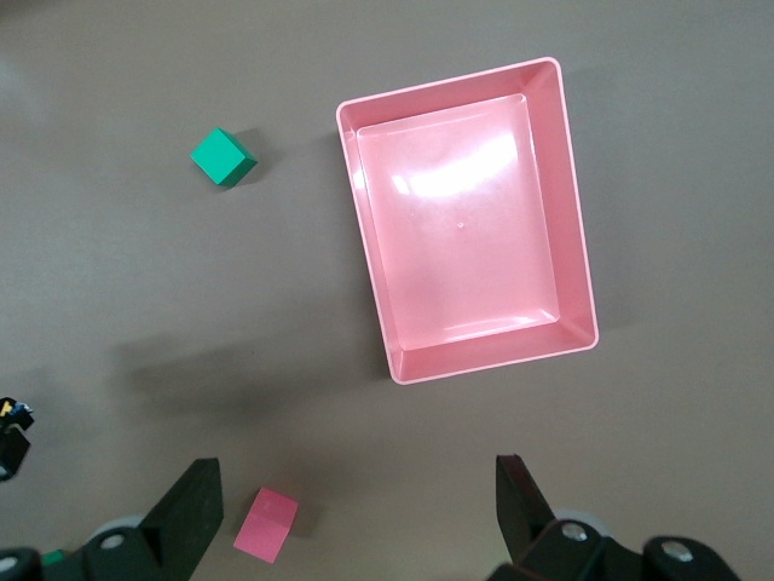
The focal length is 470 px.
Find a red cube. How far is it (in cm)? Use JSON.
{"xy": [265, 524], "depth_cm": 63.0}
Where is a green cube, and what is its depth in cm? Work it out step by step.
Location: (221, 156)
Edges: (204, 139), (242, 178)
Size in the image = sqrt((242 - 204)^2 + (178 - 139)^2) = 54 px
True size: about 6.3 cm
Depth = focal length * true size / size in the image = 470 * 6.3 / 54 = 54.8 cm
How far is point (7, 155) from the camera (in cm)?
61.9
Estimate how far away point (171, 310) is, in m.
0.647
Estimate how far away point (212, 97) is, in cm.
59.9
